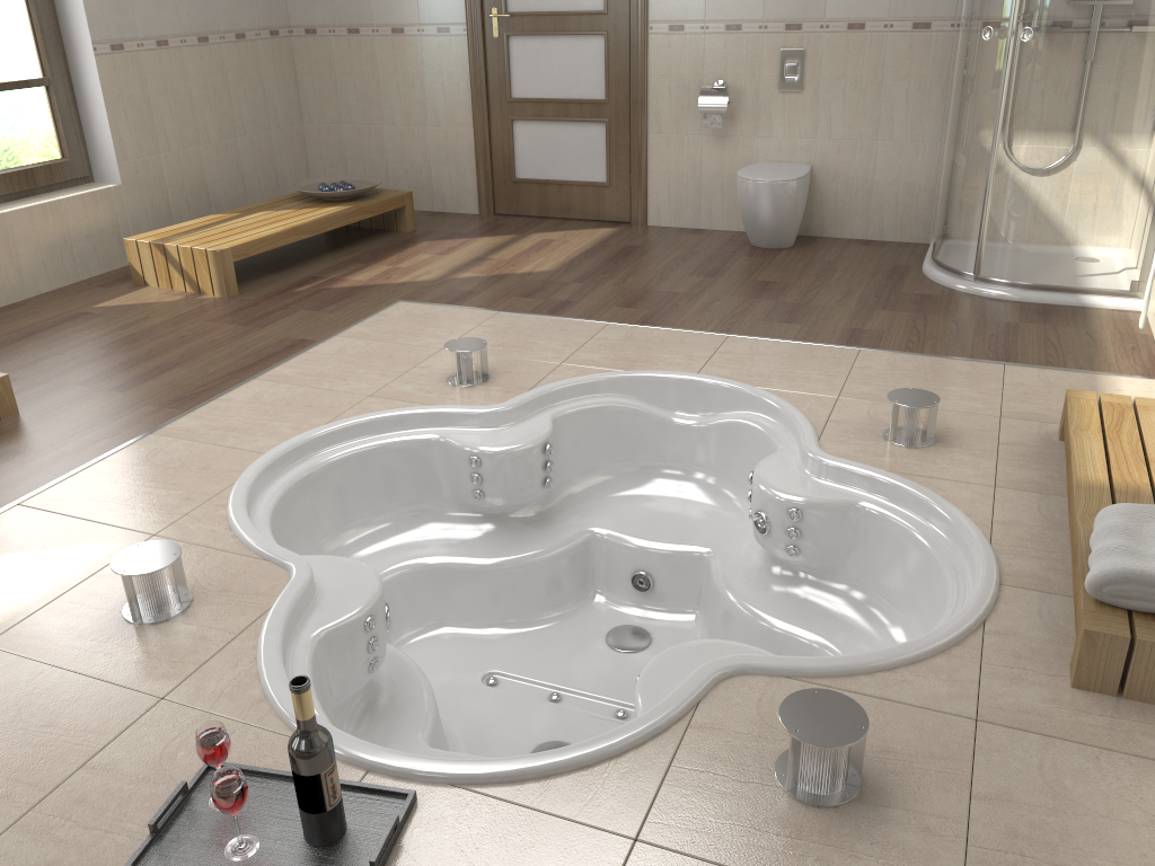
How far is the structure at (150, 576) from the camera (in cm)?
226.8
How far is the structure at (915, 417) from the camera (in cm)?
298.3
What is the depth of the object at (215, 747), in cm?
169.7
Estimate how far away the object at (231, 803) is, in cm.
159.8
